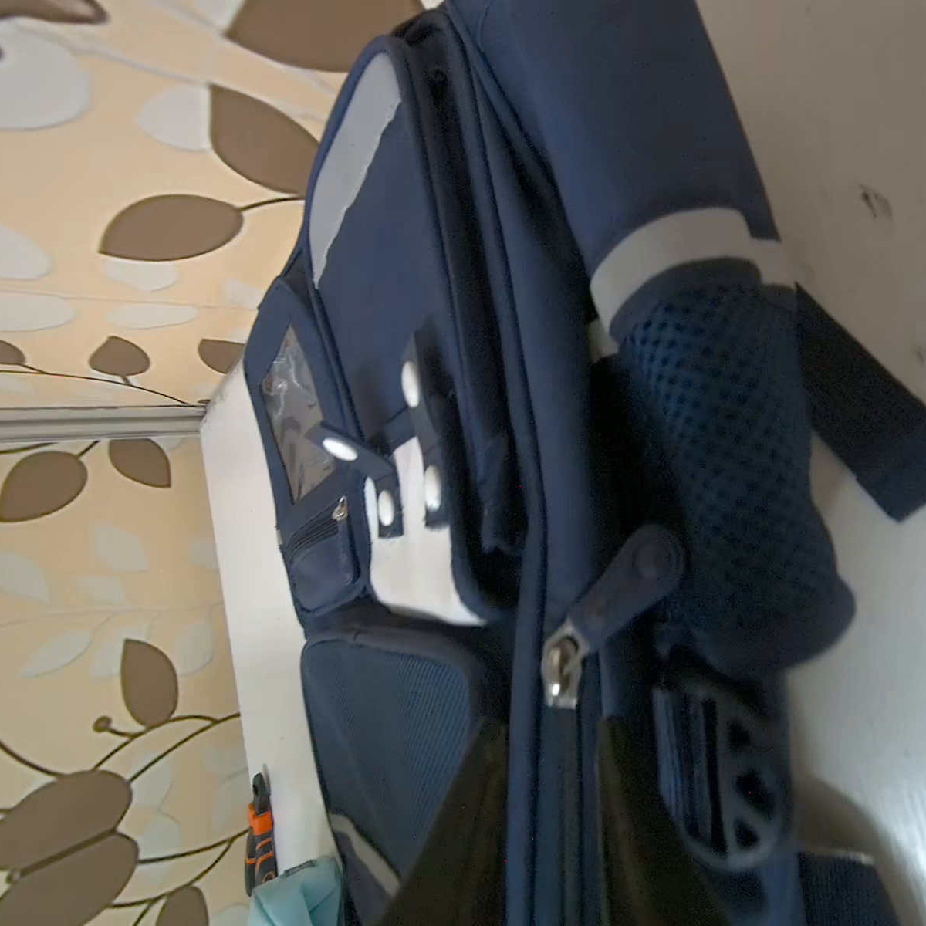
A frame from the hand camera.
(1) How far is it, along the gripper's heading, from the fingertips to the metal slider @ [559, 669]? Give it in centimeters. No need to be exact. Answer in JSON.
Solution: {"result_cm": 2}
